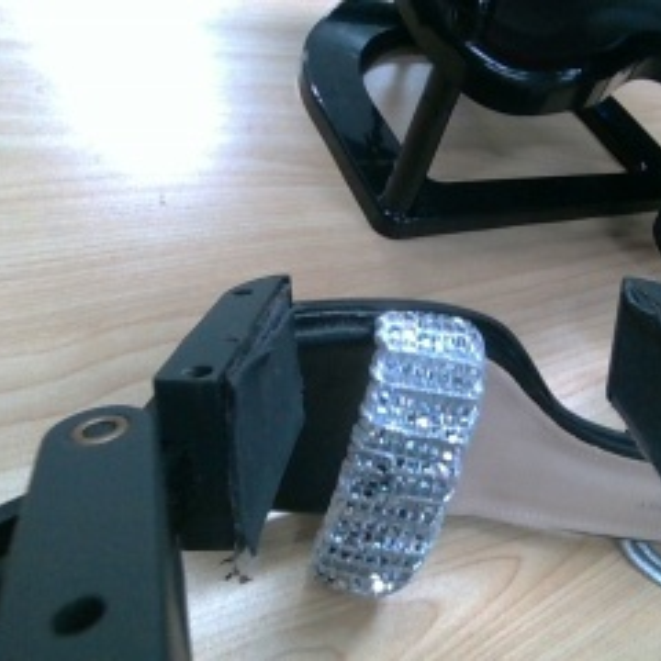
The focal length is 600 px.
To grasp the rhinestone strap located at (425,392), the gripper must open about 3 centimeters.
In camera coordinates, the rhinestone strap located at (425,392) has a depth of 15 centimeters.
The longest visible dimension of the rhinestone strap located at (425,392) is 8 centimeters.
